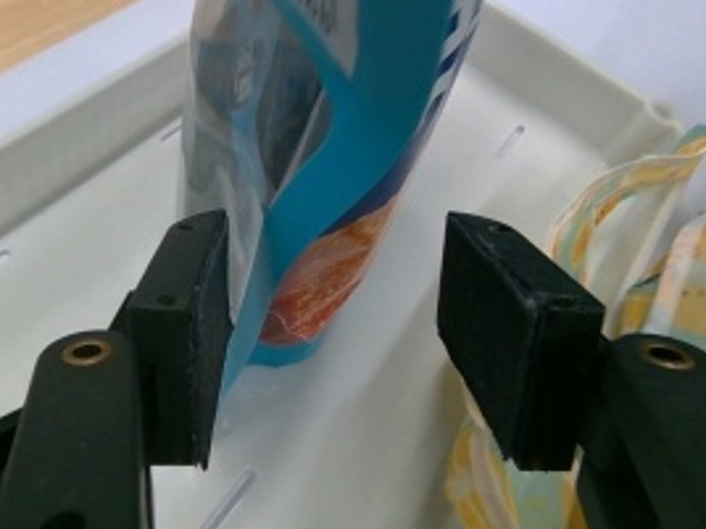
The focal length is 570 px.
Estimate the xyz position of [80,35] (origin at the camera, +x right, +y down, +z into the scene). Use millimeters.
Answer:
(-133, -112, 259)

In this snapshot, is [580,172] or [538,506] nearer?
[538,506]

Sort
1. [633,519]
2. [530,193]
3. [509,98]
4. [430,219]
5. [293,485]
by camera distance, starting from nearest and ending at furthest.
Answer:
[633,519] → [293,485] → [430,219] → [530,193] → [509,98]

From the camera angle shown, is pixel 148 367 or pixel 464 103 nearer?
pixel 148 367

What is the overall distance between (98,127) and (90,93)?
1.6 cm

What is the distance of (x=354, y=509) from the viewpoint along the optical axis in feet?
0.62

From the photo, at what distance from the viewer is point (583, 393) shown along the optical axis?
8.3 cm

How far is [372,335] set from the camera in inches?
8.85

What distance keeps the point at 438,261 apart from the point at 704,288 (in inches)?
3.73

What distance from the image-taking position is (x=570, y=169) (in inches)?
12.27

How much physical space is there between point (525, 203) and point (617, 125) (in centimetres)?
7.2

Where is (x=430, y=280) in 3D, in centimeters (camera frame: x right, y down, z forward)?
(3.2, 0.6, 24.7)

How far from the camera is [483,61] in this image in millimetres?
326

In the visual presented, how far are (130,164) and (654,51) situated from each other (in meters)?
0.35

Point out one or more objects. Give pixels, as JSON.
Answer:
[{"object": "blue snack pouch", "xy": [341, 132]}]

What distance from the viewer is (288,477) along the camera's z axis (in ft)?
0.62

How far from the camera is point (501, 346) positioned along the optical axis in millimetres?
88

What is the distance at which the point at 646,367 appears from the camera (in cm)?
7.4
